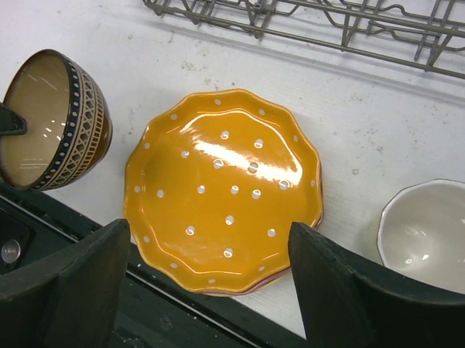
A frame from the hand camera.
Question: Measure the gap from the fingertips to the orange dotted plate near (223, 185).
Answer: It measures 7.2 in.

